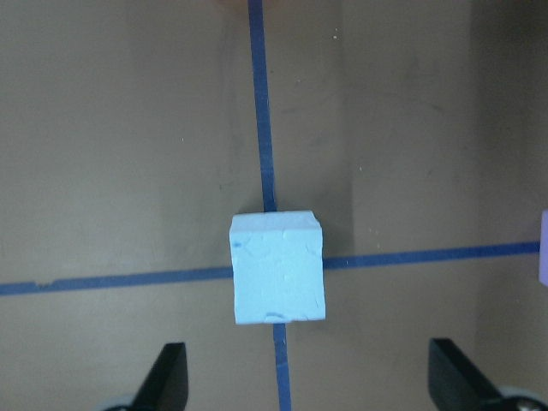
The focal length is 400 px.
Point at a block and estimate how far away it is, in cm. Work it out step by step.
Location: (275, 246)
Edges: (233, 269), (322, 264)
Size in the image = √((322 − 233)² + (269 − 264)²) = 89 px
Real size ≈ 5.7 cm
Distance = focal length × real size / size in the image = 400 × 5.7 / 89 = 25.6 cm
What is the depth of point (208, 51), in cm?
28.3
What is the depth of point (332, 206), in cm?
30.8
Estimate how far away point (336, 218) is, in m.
0.310
